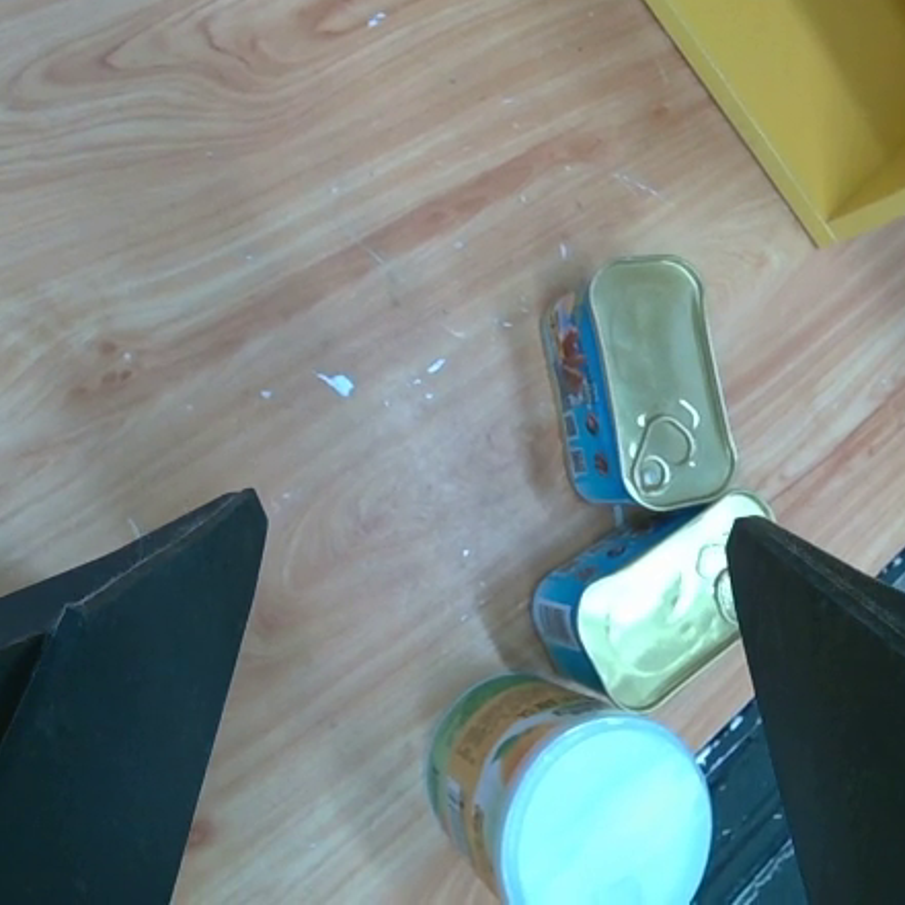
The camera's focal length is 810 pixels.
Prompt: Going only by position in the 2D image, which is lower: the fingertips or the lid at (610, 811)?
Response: the lid at (610, 811)

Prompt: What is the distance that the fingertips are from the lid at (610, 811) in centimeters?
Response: 14.9

